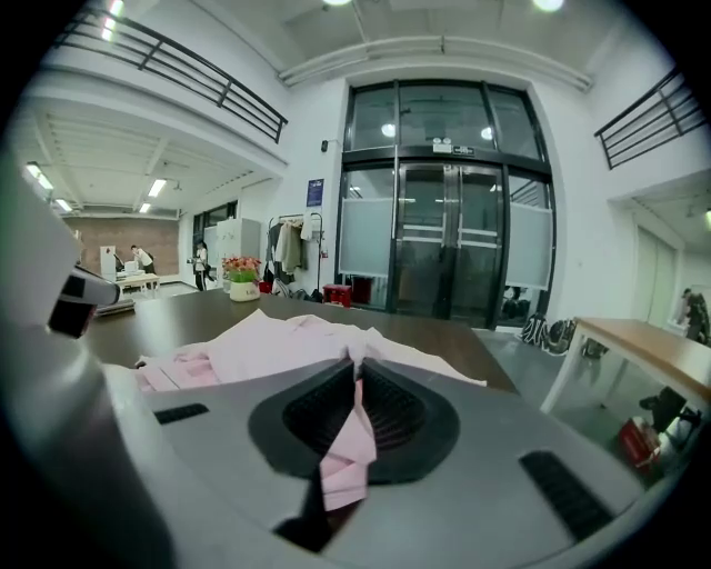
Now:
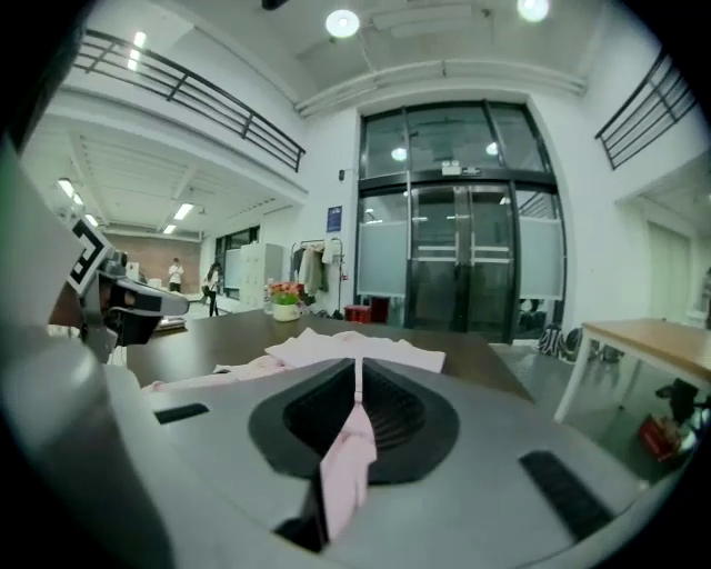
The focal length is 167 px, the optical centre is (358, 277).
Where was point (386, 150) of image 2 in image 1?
[375, 124]
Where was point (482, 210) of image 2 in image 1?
[472, 194]
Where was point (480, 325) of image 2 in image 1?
[463, 309]
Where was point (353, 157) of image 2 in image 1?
[338, 128]
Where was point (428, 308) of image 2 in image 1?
[411, 290]
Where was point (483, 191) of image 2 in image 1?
[475, 172]
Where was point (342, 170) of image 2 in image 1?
[325, 141]
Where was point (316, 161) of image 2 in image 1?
[298, 132]
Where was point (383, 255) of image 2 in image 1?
[366, 233]
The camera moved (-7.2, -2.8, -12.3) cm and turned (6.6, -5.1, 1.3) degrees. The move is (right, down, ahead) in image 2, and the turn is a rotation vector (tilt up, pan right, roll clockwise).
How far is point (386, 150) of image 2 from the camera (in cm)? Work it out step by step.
In image 1: (375, 124)
Lens distortion: too large to triangulate
Depth ≈ 274.9 cm
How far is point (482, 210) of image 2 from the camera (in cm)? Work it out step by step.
In image 1: (472, 194)
Lens distortion: too large to triangulate
Depth ≈ 208.3 cm
